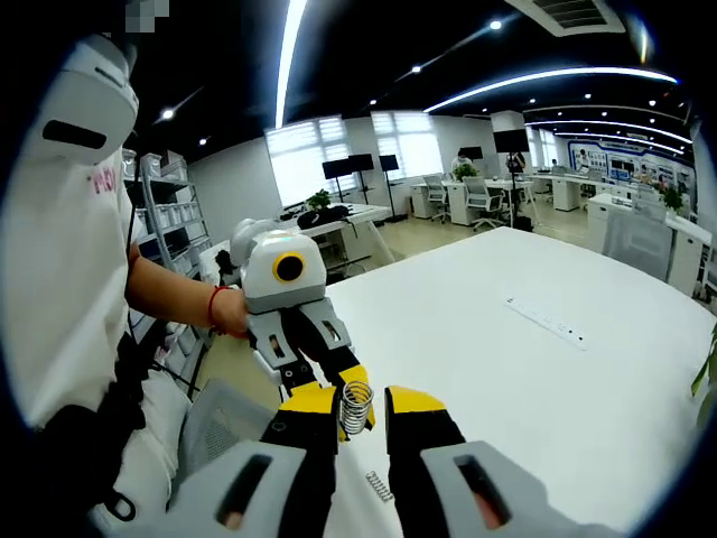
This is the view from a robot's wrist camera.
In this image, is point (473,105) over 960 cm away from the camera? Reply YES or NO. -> NO
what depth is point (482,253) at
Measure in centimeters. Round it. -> About 86 cm
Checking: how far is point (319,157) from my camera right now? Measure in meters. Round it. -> About 4.18 m
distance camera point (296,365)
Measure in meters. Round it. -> About 0.16 m
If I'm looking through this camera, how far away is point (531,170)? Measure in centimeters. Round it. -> About 458 cm
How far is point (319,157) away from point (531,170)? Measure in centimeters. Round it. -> About 533 cm
